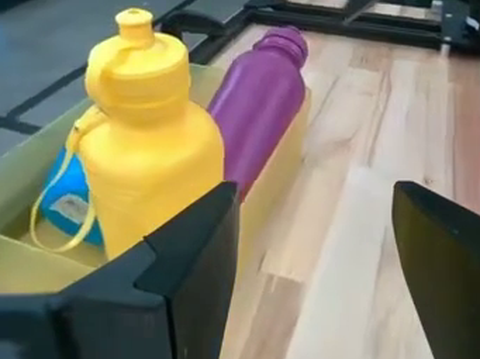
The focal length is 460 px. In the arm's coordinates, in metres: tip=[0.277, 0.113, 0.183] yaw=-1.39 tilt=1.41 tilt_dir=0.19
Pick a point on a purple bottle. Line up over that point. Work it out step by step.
Purple bottle: at (256, 118)
Going straight down, the gripper lands: below the image
Offset right in the image ≈ -0.032 m
Offset up in the image ≈ 0.227 m
Image right, in the arm's axes = (cos(yaw), sin(yaw)) = (cos(-1.39), sin(-1.39)) = (0.180, -0.984)
Image up, in the arm's axes = (-sin(yaw), cos(yaw)) = (0.984, 0.180)
Move = offset right × image right + offset up × image up = -0.032 × (0.180, -0.984) + 0.227 × (0.984, 0.180) = (0.218, 0.072) m
New position = tip + move = (0.277, 0.113) + (0.218, 0.072) = (0.495, 0.185) m
Length of the move = √(0.218² + 0.072²) = 0.230 m
Lined up already (within 0.02 m)? 0.230 ≥ 0.02, so no
